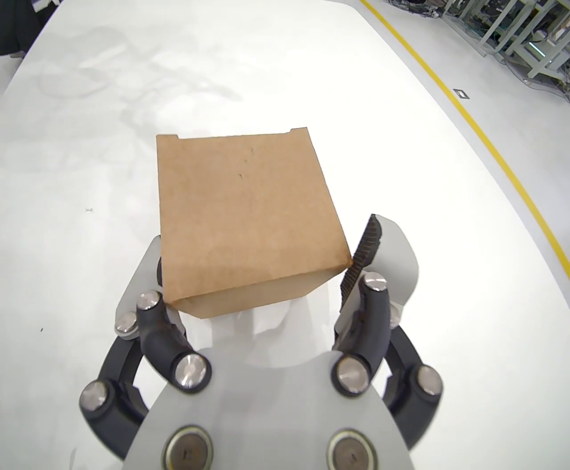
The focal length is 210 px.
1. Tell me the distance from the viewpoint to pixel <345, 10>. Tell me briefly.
The camera is separated from pixel <345, 10> by 16.9 in.
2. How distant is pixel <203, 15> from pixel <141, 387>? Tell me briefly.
The real-world distance between pixel <141, 387> and pixel <203, 15> is approximately 19.9 in.
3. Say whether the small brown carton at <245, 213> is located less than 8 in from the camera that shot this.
yes
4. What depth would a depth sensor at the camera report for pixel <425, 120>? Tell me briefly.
The estimated depth of pixel <425, 120> from the camera is 11.7 in.
